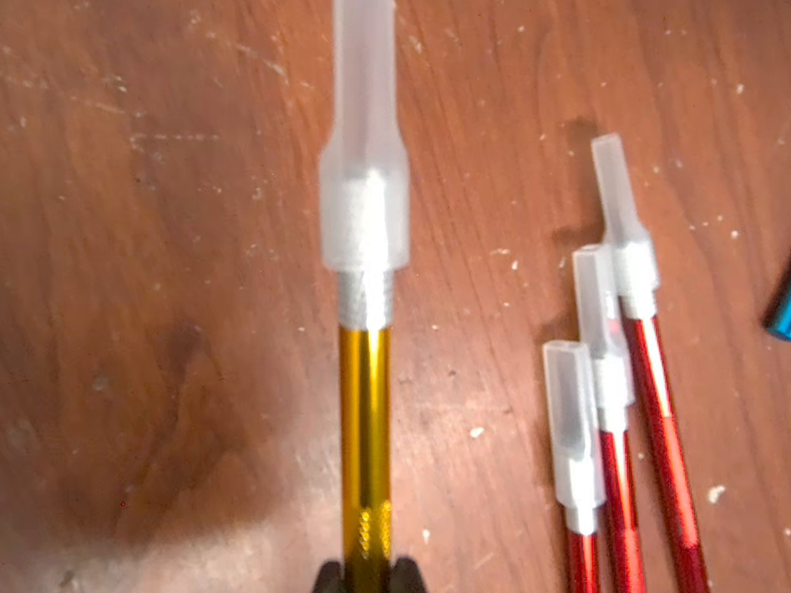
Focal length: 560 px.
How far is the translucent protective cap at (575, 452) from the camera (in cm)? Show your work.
True size ≈ 4.9 cm
Edges: (563, 341), (585, 534)
Apparent size = sqrt((585 - 563)^2 + (534 - 341)^2) = 194 px
Distance = focal length * true size / apparent size = 560 * 4.9 / 194 = 14.1 cm
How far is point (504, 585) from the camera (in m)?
0.156
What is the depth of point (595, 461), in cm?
15.0
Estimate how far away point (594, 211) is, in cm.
16.0
